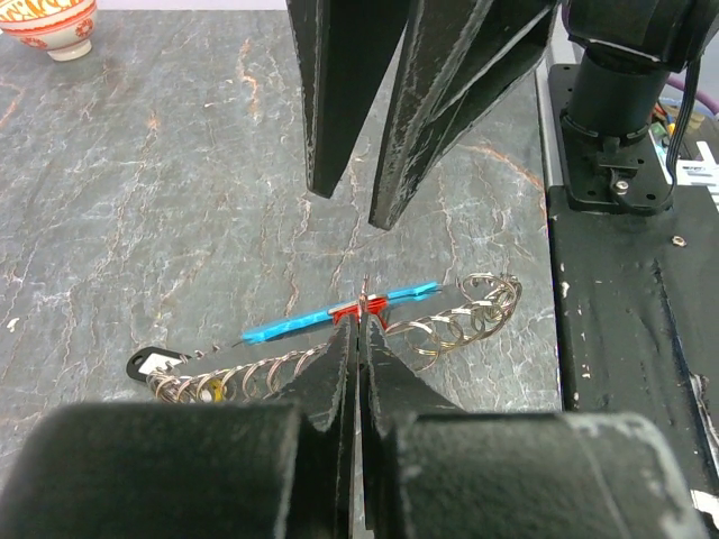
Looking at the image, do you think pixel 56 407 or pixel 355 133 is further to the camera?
pixel 56 407

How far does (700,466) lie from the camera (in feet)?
0.69

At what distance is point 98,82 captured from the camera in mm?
492

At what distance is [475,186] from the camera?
344 mm

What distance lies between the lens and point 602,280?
281 mm

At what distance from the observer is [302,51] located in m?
0.12

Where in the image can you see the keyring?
(466,313)

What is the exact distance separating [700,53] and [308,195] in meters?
0.28

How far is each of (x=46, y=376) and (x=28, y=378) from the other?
0.01 m

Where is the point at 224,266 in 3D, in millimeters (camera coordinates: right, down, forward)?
(-100, -3, 311)

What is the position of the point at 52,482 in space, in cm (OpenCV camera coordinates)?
(-2.1, 1.4, 3.0)

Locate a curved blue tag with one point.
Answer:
[287, 327]

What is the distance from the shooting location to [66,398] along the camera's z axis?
0.840 ft

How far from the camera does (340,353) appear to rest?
4.30 inches

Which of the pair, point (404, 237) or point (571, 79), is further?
point (571, 79)

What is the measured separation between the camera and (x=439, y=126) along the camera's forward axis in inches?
5.32

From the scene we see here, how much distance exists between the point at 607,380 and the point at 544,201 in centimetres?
14.4

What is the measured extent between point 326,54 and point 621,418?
4.52 inches
